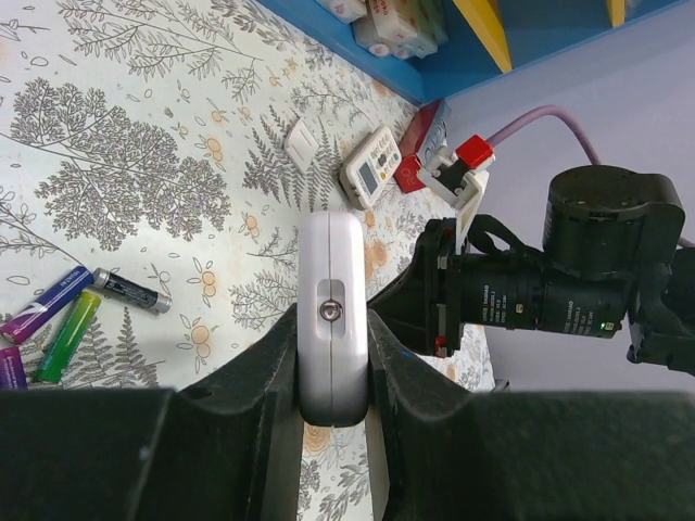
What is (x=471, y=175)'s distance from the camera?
0.938ft

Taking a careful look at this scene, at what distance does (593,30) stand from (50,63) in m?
0.60

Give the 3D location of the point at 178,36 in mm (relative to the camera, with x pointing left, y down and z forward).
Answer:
(110, -156, 289)

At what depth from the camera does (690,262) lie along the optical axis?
11.17 inches

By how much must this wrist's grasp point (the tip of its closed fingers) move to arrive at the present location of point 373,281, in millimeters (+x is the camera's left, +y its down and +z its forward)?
(-37, 0, 299)

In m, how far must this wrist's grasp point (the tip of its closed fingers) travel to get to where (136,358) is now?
0.13

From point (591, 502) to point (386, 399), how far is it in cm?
5.3

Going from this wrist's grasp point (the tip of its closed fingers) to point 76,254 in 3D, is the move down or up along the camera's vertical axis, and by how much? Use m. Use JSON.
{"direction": "up", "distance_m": 0.023}

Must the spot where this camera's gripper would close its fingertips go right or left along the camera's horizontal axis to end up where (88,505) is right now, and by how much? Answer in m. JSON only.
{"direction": "left", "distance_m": 0.016}

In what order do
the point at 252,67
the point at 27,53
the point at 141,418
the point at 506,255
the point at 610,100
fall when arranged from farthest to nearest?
1. the point at 610,100
2. the point at 252,67
3. the point at 506,255
4. the point at 27,53
5. the point at 141,418

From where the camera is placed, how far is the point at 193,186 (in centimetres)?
27.7

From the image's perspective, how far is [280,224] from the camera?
0.34 m

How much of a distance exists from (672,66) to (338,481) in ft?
2.38

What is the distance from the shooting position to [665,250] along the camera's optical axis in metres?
0.26

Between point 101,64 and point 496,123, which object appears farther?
point 496,123

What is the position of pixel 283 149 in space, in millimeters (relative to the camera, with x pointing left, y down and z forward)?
(47, -99, 364)

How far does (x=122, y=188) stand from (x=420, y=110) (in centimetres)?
51.3

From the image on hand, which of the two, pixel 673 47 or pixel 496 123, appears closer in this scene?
pixel 673 47

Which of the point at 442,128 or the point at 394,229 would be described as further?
the point at 442,128

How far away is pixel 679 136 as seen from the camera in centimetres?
61.7

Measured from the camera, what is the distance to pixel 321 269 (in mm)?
105

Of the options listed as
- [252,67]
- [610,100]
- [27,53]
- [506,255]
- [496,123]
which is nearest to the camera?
[27,53]

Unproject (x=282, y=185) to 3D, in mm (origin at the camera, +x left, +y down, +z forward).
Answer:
(47, -66, 353)

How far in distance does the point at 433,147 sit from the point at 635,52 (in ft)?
1.24

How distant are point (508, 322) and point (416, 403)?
10.76 inches

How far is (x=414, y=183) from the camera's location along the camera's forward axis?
53.5 cm

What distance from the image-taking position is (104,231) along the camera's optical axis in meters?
0.22
